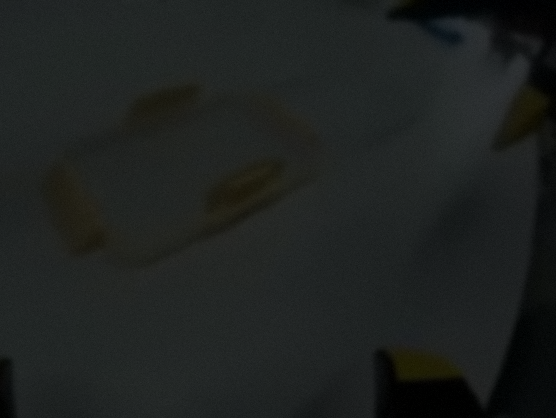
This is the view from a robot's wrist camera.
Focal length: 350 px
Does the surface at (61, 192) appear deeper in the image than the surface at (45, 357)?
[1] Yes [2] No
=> [1] Yes
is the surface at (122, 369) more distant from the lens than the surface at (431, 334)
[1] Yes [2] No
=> [2] No
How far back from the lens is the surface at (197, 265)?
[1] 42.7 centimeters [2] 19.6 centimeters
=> [2] 19.6 centimeters
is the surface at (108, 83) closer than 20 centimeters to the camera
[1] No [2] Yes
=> [1] No
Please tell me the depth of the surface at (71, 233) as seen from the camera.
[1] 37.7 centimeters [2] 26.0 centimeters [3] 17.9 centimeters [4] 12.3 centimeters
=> [3] 17.9 centimeters
